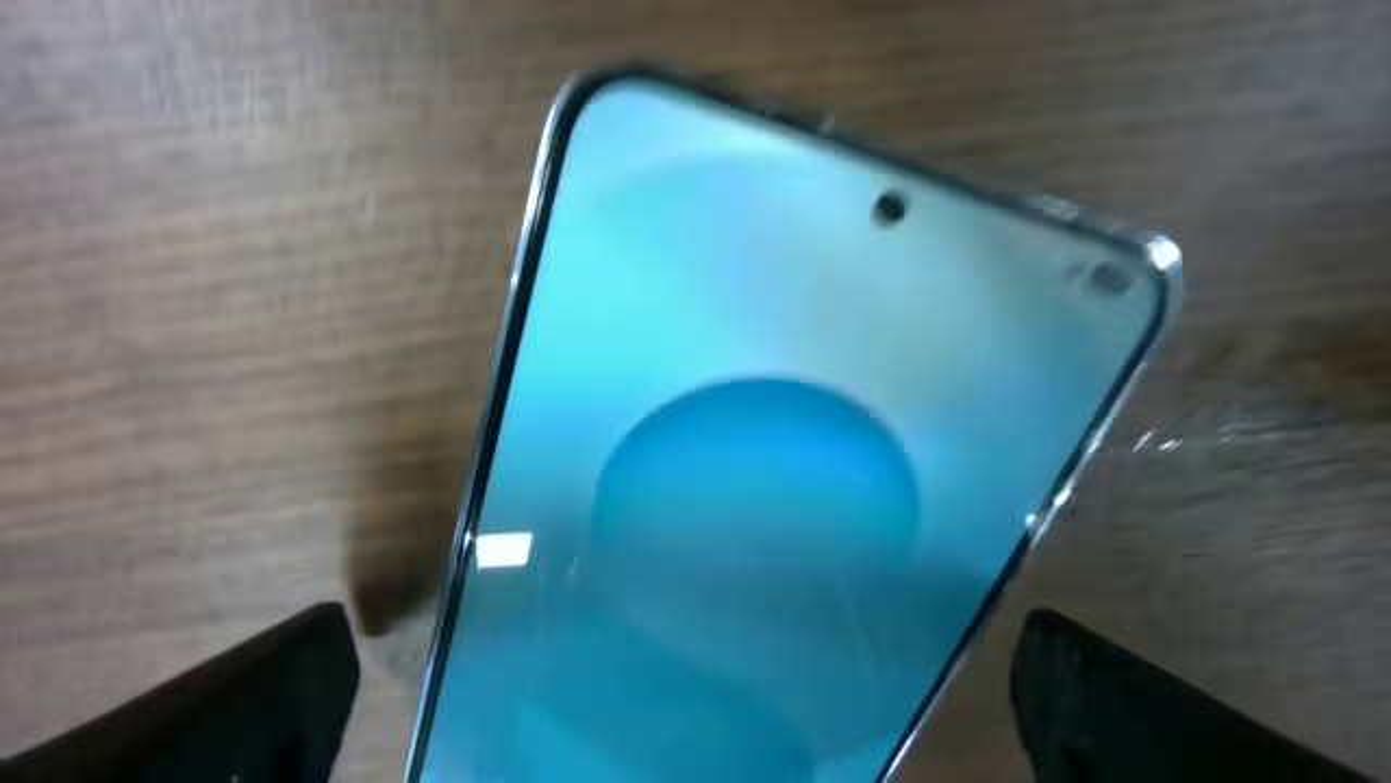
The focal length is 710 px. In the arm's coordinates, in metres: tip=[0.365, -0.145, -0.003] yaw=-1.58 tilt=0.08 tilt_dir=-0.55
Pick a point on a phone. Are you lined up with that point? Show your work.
Phone: at (761, 501)
Going straight down, the gripper lands at: (689, 634)
Offset right in the picture ~ 0.009 m
Offset up in the picture ~ 0.021 m
Picture right, in the arm's axes = (cos(yaw), sin(yaw)) = (cos(-1.58), sin(-1.58)) = (-0.009, -1.000)
Picture up, in the arm's axes = (-sin(yaw), cos(yaw)) = (1.000, -0.009)
Move = offset right * picture right + offset up * picture up = 0.009 * (-0.009, -1.000) + 0.021 * (1.000, -0.009) = (0.021, -0.009) m
Target = tip + move = (0.365, -0.145) + (0.021, -0.009) = (0.386, -0.154) m
Length of the move = sqrt(0.021**2 + (-0.009)**2) = 0.023 m
Lined up (within 0.02 m)? 0.023 >= 0.02, so no
